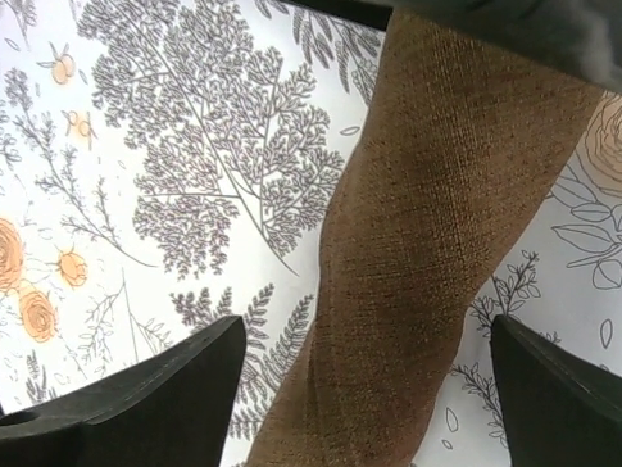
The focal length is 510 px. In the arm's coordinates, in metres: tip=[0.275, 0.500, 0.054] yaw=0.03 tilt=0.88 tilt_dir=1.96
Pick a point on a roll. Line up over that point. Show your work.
Roll: at (409, 257)
Where the gripper would land: (366, 327)
Offset right in the picture ≈ 0.017 m
Offset up in the picture ≈ 0.022 m
Picture right, in the arm's axes = (cos(yaw), sin(yaw)) = (cos(0.03), sin(0.03)) = (1.000, 0.030)
Picture up, in the arm's axes = (-sin(yaw), cos(yaw)) = (-0.030, 1.000)
Move = offset right · picture right + offset up · picture up = 0.017 · (1.000, 0.030) + 0.022 · (-0.030, 1.000) = (0.016, 0.023) m
New position = tip + move = (0.275, 0.500) + (0.016, 0.023) = (0.291, 0.523) m
Length of the move = √(0.016² + 0.023²) = 0.028 m
Lined up before moving (within 0.02 m)? 0.028 ≥ 0.02, so no
